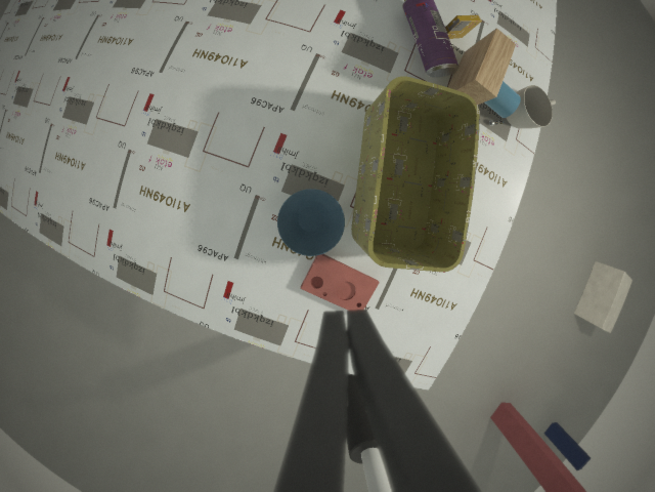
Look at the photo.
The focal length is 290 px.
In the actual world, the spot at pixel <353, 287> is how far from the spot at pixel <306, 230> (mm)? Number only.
110
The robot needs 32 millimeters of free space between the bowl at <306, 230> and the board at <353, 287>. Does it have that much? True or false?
False
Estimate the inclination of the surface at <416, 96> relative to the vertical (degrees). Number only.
0
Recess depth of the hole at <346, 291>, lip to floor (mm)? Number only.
4
